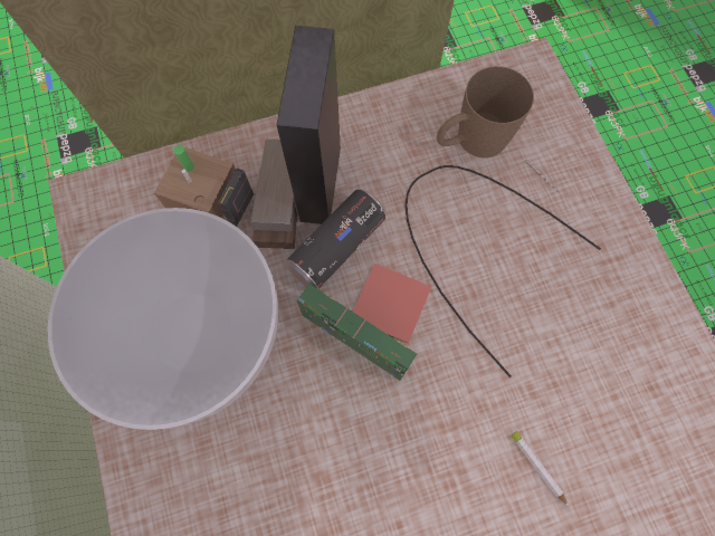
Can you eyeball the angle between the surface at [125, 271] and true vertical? Approx. 36 deg
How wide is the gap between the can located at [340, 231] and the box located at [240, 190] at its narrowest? Approx. 9 cm
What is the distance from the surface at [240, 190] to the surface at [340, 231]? Approx. 14 cm
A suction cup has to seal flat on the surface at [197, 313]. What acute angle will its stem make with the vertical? Approx. 0 deg
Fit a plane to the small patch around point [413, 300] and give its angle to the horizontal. Approx. 0 deg
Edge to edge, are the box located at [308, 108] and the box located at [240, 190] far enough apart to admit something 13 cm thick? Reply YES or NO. NO
